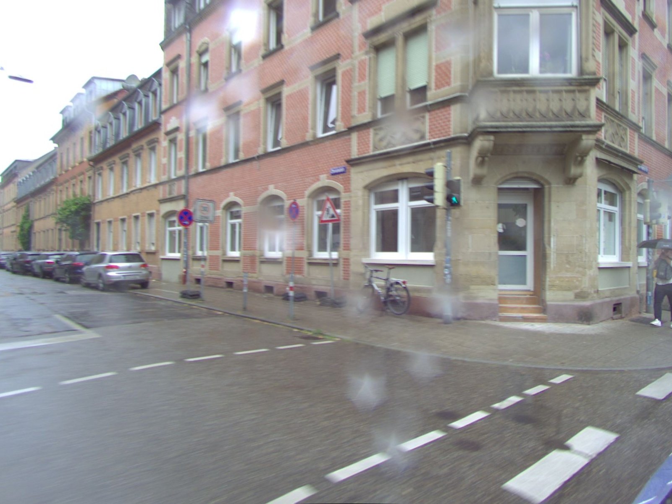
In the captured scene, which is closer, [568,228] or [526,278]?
[568,228]

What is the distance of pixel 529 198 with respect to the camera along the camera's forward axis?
9.39m

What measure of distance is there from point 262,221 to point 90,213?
844 inches

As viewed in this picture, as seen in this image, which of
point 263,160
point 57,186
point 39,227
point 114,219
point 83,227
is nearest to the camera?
point 263,160

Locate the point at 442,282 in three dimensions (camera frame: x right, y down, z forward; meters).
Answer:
(2.37, 0.65, 9.19)

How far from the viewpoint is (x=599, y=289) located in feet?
29.4

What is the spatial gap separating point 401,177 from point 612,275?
538cm

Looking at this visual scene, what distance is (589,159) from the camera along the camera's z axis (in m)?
8.61

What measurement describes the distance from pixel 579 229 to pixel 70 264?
20.8 meters

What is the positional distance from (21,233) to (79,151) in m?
23.9

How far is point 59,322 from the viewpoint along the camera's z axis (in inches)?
343

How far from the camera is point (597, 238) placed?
29.1 ft

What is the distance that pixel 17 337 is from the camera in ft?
23.8

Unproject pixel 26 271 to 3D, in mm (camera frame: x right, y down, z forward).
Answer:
(-19836, 1226, 27492)

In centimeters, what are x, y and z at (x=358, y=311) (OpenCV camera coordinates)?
(56, 141, 1028)

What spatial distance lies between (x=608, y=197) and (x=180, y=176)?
16397 millimetres

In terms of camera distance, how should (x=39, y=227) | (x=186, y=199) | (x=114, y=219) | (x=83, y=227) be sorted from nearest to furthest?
1. (x=186, y=199)
2. (x=114, y=219)
3. (x=83, y=227)
4. (x=39, y=227)

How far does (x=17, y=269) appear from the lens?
93.5 feet

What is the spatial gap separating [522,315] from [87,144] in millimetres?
33374

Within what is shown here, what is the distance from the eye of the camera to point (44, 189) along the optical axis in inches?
1716

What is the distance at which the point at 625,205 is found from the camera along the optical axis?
412 inches

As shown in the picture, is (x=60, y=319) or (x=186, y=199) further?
(x=186, y=199)

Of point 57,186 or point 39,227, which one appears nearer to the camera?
point 57,186
